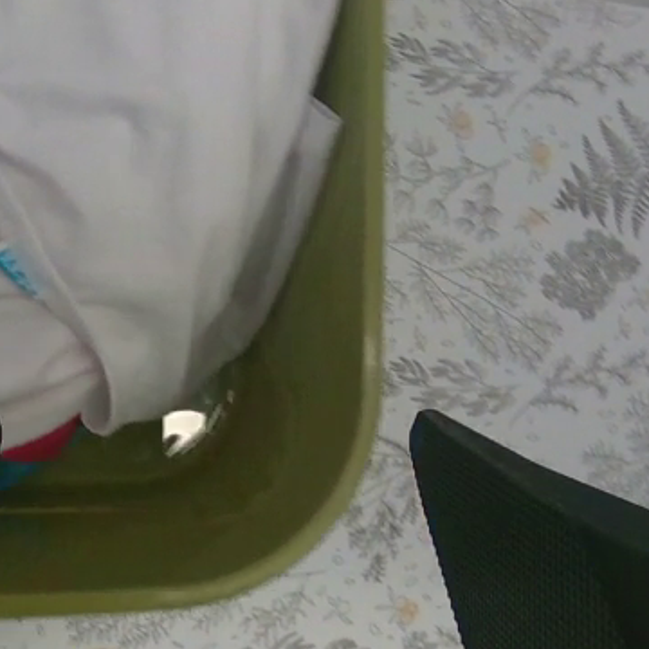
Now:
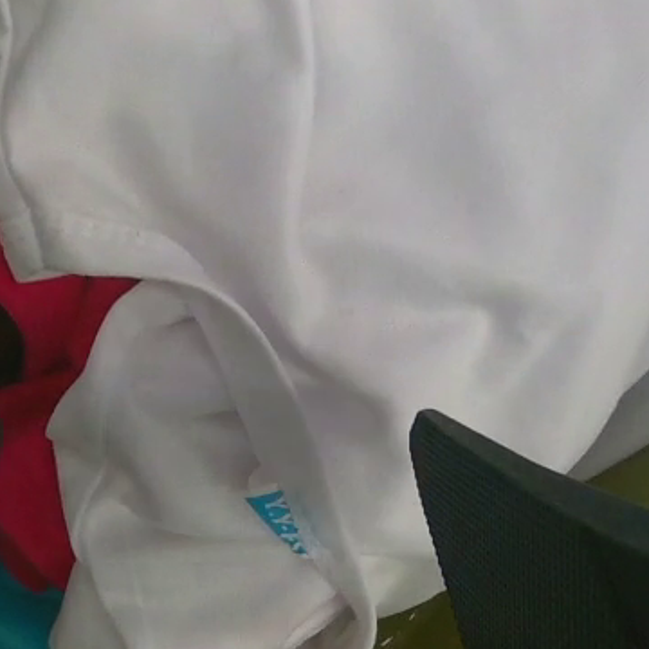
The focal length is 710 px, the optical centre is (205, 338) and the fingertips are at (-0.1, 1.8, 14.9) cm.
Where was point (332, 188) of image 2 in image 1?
[16, 53]
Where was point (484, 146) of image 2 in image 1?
[106, 18]
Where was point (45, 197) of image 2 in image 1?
out of view
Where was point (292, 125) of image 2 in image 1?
out of view
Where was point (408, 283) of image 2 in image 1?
[71, 107]
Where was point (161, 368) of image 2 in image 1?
out of view
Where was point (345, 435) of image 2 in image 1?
[45, 208]
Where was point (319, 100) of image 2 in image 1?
out of view
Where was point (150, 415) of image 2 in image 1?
out of view
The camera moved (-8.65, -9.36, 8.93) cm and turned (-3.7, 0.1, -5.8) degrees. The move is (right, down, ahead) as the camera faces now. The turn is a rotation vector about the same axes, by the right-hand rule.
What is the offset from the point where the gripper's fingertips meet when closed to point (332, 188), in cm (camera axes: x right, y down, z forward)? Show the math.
Match in image 1: (16, 53)
Lens distortion: small
Without the rotation = (16, 53) rotated by (3.7, -0.1, 5.8) degrees = (42, -20)
Shift in x = 42 - 332 = -290 px
Pixels from centre = 42 - 205 = -163 px
Depth = (focal length * move right - pixels from centre * move ahead) / shift = (710 * (-8.65) - (-163) * 8.93) / (-290) = (-6141.5 - (-1455.59)) / (-290) = -4685.91 / (-290) = 16.2 cm
Right of the camera = (x - centre x) * depth / focal length = (332 - 205) * 16.2 / 710 = 2.9 cm
Down from the camera = (y - centre y) * depth / focal length = (188 - 338) * 16.2 / 710 = -3.4 cm
From the fingertips = (right, down, depth) - fingertips = (2.9, -3.4, 16.2) - (-0.1, 1.8, 14.9) = (3.0, -5.2, 1.3) cm
If I closed now, would that point be between the fingertips? no
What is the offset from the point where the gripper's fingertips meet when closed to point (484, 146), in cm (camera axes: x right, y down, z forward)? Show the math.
Match in image 1: (106, 18)
Lens distortion: small
Without the rotation = (106, 18) rotated by (3.7, -0.1, 5.8) degrees = (138, -48)
Shift in x = 138 - 484 = -346 px
Pixels from centre = 138 - 205 = -67 px
Depth = (focal length * move right - pixels from centre * move ahead) / shift = (710 * (-8.65) - (-67) * 8.93) / (-346) = (-6141.5 - (-598.31)) / (-346) = -5543.19 / (-346) = 16.0 cm
Right of the camera = (x - centre x) * depth / focal length = (484 - 205) * 16.0 / 710 = 6.3 cm
Down from the camera = (y - centre y) * depth / focal length = (146 - 338) * 16.0 / 710 = -4.3 cm
From the fingertips = (right, down, depth) - fingertips = (6.3, -4.3, 16.0) - (-0.1, 1.8, 14.9) = (6.4, -6.1, 1.1) cm
If I closed now, would that point be between the fingertips? no
